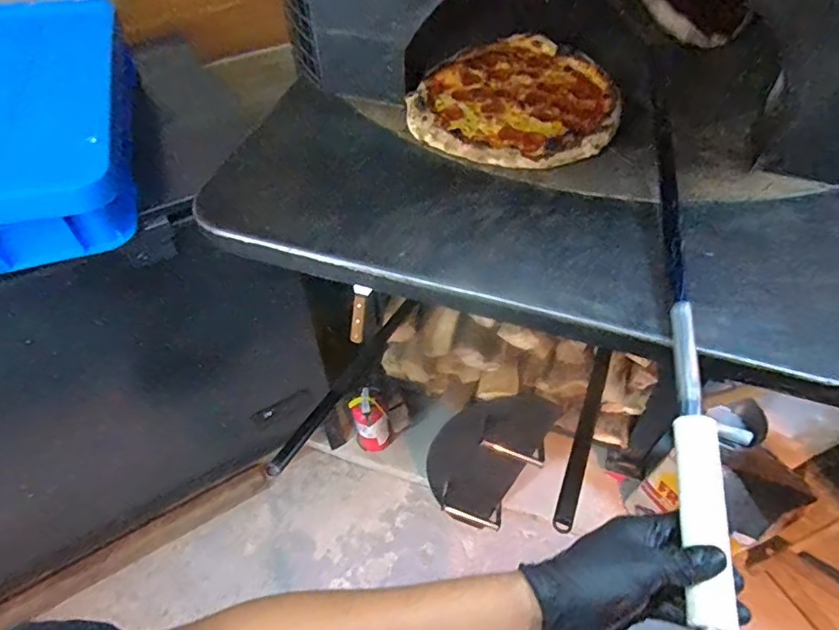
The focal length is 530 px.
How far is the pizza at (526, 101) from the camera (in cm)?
74.7
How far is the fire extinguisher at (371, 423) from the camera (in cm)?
151.3
